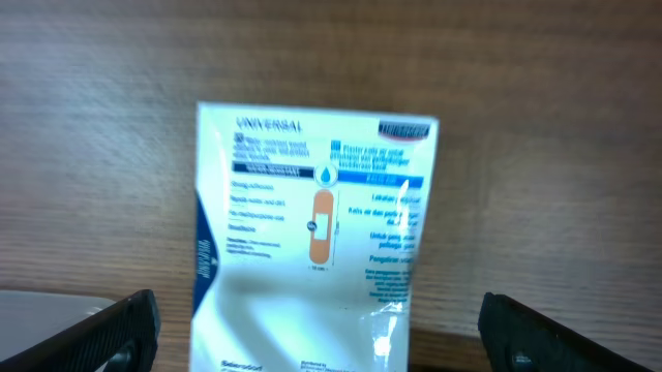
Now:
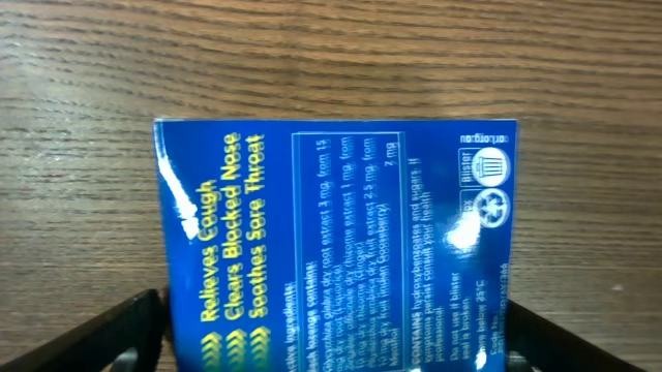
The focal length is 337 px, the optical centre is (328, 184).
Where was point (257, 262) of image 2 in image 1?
out of view
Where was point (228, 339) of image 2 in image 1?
out of view
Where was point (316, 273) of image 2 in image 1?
out of view
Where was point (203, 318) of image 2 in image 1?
out of view
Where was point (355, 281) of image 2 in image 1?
out of view
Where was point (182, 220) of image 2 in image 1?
out of view
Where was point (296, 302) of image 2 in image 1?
out of view
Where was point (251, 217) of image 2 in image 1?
out of view
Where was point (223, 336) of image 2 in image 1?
out of view
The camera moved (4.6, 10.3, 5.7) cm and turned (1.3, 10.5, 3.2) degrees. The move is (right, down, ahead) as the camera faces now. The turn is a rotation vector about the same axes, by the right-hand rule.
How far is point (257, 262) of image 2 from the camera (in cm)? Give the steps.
Match in image 1: out of view, so can't triangulate
Depth ≈ 7.6 cm
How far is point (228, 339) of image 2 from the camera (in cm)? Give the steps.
Match in image 1: out of view, so can't triangulate
Depth ≈ 7.6 cm
